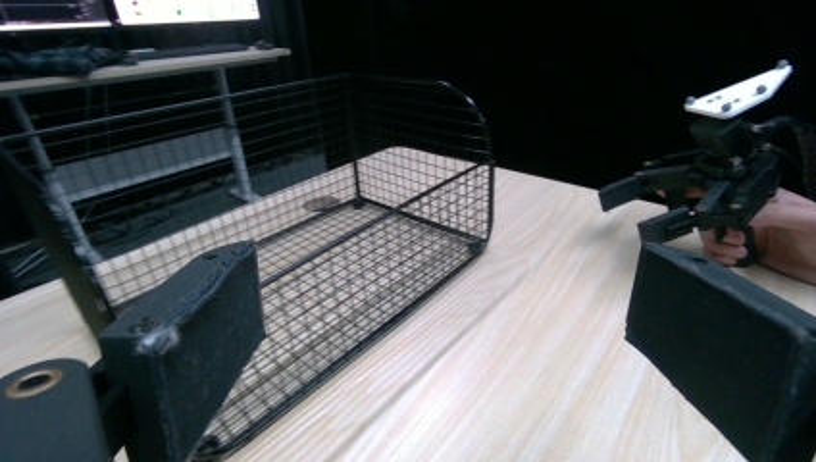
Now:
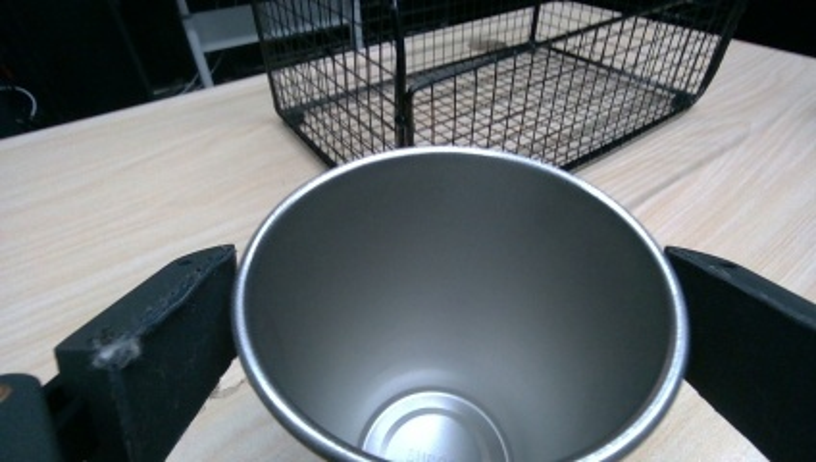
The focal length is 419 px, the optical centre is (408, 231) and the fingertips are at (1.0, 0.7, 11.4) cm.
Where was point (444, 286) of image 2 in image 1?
out of view
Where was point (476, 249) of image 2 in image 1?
out of view
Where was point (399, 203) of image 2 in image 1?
out of view
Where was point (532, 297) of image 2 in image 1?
out of view
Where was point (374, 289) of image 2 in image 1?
out of view
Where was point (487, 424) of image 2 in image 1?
out of view
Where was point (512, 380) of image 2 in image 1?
out of view
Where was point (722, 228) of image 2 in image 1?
[495, 383]
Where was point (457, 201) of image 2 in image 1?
out of view
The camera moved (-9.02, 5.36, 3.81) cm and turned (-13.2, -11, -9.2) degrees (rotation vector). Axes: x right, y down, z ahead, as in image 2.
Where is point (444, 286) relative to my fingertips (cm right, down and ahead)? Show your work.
Same point in image 1: out of view, so can't triangulate
Estimated depth ≈ 13.2 cm
Right of the camera = (x - centre x) · depth / focal length = (444 - 408) · 13.2 / 419 = 1.1 cm
Down from the camera = (y - centre y) · depth / focal length = (286 - 231) · 13.2 / 419 = 1.7 cm
From the fingertips = (right, down, depth) - fingertips = (1.1, 1.7, 13.2) - (1.0, 0.7, 11.4) = (0.1, 1.0, 1.8) cm
Is that point where the fingertips would close? maybe
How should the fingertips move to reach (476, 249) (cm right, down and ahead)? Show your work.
Same point in image 1: out of view, so can't triangulate
Estimated depth ≈ 12.5 cm
Right of the camera = (x - centre x) · depth / focal length = (476 - 408) · 12.5 / 419 = 2.0 cm
Down from the camera = (y - centre y) · depth / focal length = (249 - 231) · 12.5 / 419 = 0.5 cm
From the fingertips = (right, down, depth) - fingertips = (2.0, 0.5, 12.5) - (1.0, 0.7, 11.4) = (1.0, -0.2, 1.1) cm
Is that point where the fingertips would close? maybe
